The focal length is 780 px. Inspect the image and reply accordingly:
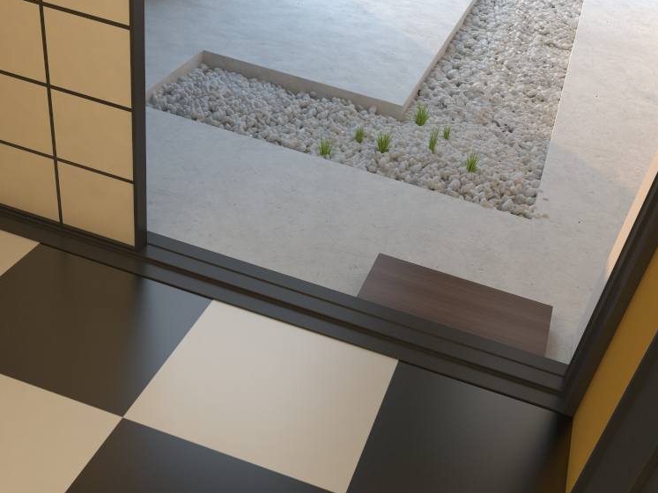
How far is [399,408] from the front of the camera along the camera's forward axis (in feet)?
7.70

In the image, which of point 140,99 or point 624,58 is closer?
point 140,99

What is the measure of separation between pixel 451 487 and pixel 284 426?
51cm

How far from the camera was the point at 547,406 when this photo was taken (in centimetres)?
243

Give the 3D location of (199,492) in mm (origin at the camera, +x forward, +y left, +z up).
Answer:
(2001, 339, -644)

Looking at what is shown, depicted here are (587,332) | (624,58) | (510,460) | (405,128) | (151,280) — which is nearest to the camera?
(510,460)

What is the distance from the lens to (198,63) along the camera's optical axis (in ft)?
14.9

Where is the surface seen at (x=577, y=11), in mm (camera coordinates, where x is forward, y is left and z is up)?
(6587, -2067, 1944)

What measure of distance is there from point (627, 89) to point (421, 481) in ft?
13.0

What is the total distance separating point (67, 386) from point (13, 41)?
1090mm

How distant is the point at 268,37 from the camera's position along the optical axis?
192 inches

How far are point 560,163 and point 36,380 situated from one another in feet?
9.75

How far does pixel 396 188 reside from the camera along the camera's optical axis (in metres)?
3.71

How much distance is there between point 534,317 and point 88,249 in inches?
64.3

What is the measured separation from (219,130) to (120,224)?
129 centimetres

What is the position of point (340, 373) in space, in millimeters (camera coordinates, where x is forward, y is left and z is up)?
(2440, -36, -403)

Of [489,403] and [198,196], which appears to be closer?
[489,403]

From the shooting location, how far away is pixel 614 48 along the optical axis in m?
5.89

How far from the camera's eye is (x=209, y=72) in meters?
4.50

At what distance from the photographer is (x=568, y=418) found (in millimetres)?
2411

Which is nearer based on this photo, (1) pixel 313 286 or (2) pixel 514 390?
(2) pixel 514 390

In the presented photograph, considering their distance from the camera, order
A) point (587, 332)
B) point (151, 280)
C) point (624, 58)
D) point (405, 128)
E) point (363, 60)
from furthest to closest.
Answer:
point (624, 58)
point (363, 60)
point (405, 128)
point (151, 280)
point (587, 332)

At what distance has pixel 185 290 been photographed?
2670mm
